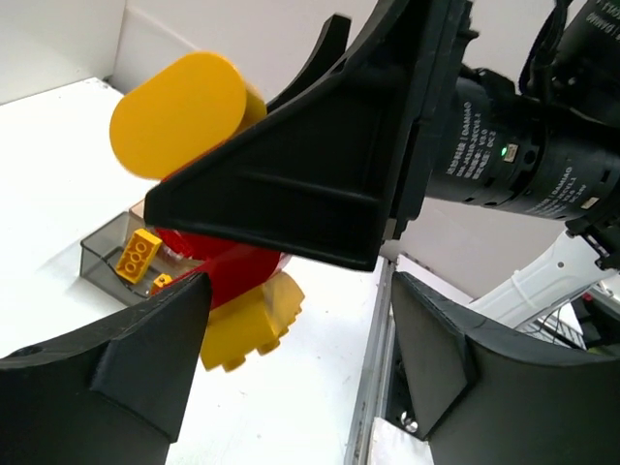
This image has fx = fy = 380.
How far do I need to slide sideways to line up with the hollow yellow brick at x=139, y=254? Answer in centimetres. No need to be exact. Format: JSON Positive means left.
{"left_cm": 22}
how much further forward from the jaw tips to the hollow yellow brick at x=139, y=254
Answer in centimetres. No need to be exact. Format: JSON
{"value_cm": 21}
